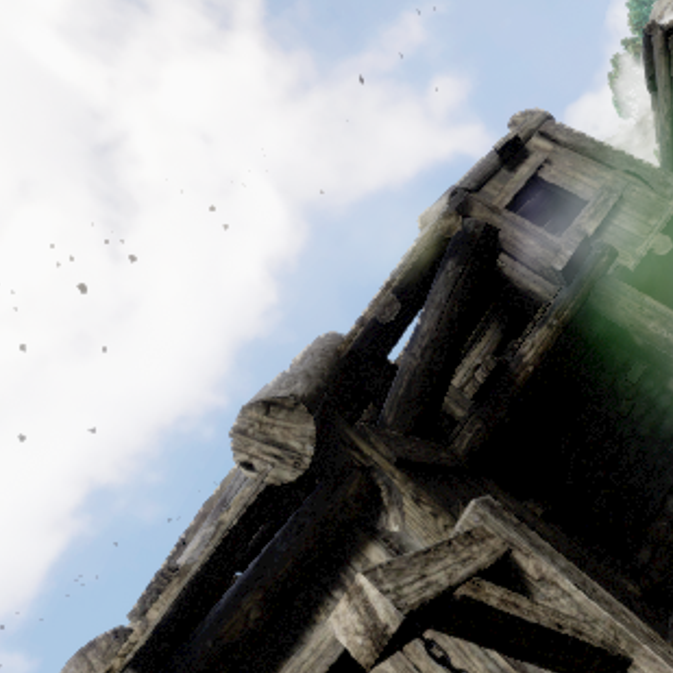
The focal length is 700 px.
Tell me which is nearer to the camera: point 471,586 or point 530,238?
point 471,586

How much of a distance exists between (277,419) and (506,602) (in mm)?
2266

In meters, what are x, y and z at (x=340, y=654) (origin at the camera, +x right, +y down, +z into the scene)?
(0.08, 1.98, 4.88)

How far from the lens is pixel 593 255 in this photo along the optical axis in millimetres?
7017

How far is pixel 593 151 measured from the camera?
9.60m

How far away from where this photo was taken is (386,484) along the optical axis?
16.6ft

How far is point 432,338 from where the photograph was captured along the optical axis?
7563 mm

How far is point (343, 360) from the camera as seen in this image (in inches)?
314

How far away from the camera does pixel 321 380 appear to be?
5.80m

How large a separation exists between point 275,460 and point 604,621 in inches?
91.1

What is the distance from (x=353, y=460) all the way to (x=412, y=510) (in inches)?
21.9

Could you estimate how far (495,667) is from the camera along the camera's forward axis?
175 inches

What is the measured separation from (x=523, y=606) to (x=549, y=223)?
1149 cm

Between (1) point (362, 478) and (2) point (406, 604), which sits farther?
(1) point (362, 478)

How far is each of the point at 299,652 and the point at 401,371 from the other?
3.28m

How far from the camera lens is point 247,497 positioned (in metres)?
4.72

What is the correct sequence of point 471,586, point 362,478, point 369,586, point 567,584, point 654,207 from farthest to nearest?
point 654,207 > point 362,478 > point 567,584 > point 471,586 > point 369,586

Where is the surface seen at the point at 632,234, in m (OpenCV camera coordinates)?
(4.18, -1.42, 9.21)

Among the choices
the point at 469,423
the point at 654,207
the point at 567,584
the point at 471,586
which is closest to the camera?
the point at 471,586

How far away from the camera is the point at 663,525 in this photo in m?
8.22

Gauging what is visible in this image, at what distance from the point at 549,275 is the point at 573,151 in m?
3.47

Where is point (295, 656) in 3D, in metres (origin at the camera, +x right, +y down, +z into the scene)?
(-0.21, 2.02, 5.01)
